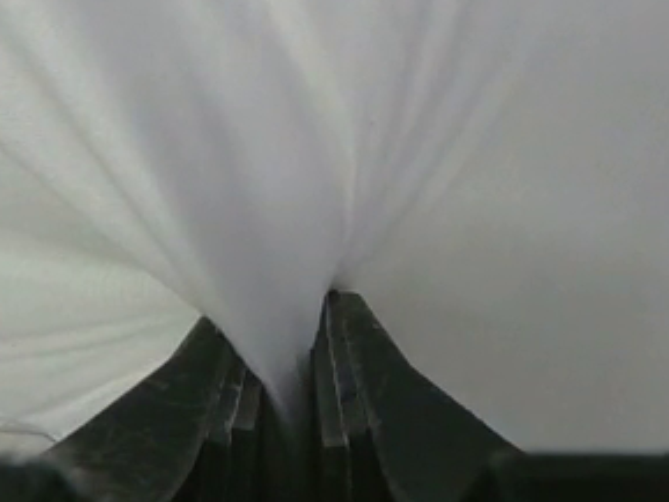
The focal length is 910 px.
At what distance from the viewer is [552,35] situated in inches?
9.33

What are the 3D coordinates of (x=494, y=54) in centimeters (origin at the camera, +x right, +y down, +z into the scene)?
(4.0, -5.0, 23.0)

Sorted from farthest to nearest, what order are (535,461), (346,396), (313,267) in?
(313,267)
(346,396)
(535,461)

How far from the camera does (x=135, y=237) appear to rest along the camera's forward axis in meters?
0.166

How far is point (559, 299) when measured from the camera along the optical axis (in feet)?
0.780

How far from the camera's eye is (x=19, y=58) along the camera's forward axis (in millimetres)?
170

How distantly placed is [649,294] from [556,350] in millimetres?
30

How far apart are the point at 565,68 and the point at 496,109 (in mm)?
24

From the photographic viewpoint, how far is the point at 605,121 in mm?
241

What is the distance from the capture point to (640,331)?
9.67 inches

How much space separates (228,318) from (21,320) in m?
0.073

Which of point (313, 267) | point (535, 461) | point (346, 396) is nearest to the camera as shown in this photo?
point (535, 461)

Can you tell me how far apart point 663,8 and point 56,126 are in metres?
0.166

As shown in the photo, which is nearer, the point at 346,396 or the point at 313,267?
the point at 346,396

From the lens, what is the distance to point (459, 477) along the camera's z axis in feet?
0.239

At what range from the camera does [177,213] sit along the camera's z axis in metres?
0.168

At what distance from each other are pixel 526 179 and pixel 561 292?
30 mm

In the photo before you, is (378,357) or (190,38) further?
(190,38)

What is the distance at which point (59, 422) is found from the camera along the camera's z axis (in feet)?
0.595

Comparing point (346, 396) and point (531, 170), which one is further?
point (531, 170)

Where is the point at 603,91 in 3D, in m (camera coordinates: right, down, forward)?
(0.071, -0.042, 0.241)

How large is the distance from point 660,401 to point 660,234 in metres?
0.044

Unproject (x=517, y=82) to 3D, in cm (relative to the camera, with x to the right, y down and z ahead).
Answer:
(4.7, -4.4, 23.4)
